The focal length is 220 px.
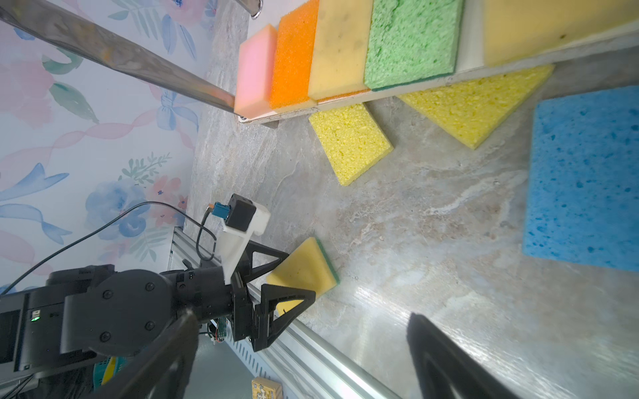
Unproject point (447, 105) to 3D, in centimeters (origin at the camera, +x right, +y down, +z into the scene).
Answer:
(14.4, -8.9, 22.7)

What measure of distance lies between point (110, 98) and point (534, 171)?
77.2 centimetres

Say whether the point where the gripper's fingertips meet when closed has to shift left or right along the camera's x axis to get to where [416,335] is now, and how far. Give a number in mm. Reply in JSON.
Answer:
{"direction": "right", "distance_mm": 43}

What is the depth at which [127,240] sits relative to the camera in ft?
2.017

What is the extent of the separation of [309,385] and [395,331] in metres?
0.163

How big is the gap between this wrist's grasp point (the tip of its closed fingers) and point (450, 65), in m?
0.199

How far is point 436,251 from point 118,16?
789 mm

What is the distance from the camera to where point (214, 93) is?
0.329 meters

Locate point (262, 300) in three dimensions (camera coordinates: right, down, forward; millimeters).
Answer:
(-46, 101, 240)

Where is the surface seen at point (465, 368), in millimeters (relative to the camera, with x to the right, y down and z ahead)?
(45, 45, 63)

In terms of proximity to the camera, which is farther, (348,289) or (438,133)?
(348,289)

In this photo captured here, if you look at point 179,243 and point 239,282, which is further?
point 179,243

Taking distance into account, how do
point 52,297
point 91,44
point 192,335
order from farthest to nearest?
point 91,44 > point 52,297 > point 192,335

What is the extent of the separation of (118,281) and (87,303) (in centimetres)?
2.2

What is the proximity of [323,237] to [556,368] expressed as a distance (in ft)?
0.796

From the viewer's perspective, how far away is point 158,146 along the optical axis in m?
0.629

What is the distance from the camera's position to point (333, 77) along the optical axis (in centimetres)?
23.7

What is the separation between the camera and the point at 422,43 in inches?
7.15

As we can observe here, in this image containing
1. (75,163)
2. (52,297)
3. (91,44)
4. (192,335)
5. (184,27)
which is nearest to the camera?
(192,335)

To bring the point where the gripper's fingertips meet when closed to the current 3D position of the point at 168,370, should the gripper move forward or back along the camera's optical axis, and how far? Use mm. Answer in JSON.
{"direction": "back", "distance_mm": 19}

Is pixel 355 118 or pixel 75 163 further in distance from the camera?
pixel 75 163

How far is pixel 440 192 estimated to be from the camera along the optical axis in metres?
0.240

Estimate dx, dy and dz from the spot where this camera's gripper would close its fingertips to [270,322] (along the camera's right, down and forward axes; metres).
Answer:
(-0.041, 0.078, 0.156)

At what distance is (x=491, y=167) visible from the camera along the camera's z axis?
21.4cm

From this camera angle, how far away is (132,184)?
0.598 meters

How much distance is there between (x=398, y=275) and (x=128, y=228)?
27.04 inches

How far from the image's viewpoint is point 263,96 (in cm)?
30.1
